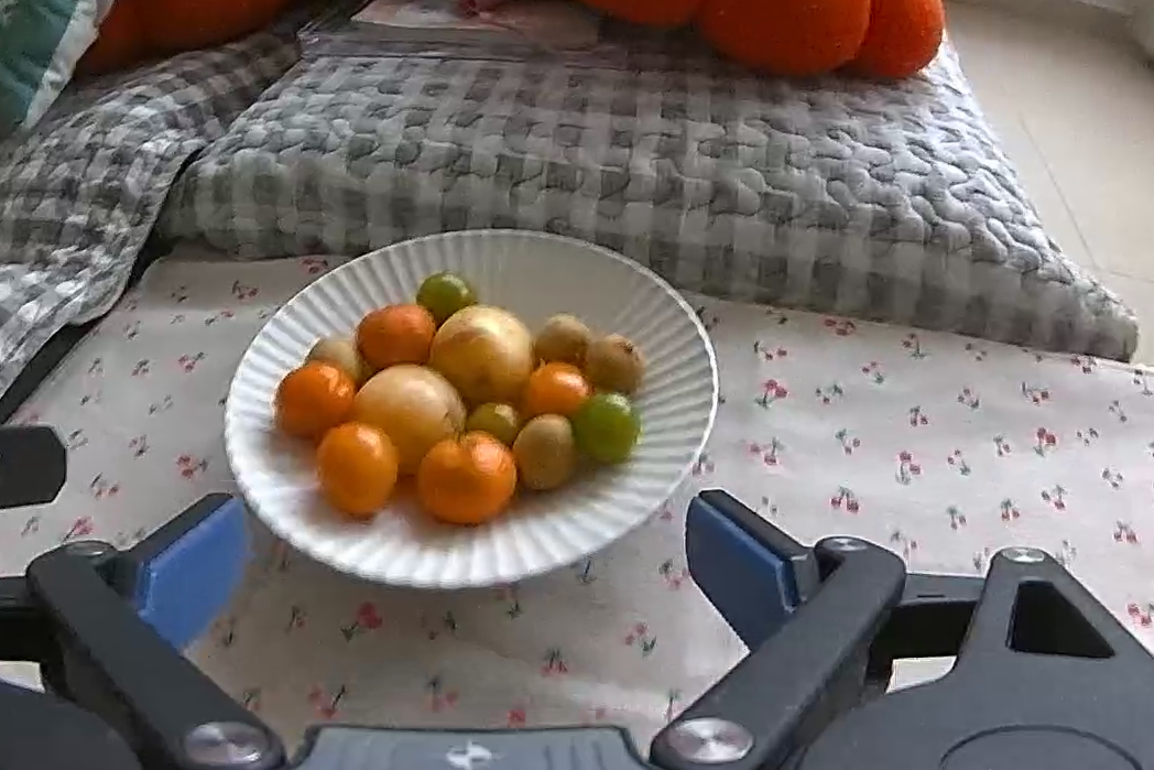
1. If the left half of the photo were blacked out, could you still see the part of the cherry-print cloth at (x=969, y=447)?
yes
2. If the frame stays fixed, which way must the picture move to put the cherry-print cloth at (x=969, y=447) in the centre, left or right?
left
